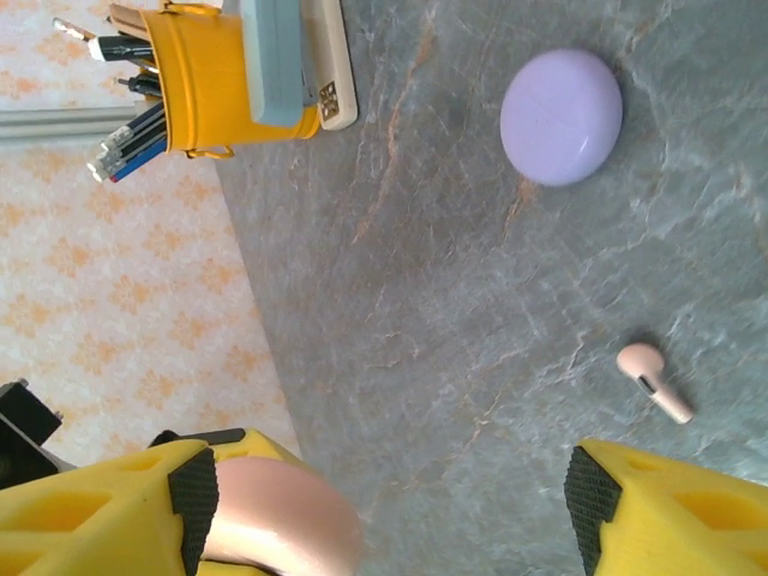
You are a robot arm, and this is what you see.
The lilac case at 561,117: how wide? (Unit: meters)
0.047

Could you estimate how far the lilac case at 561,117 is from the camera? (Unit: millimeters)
168

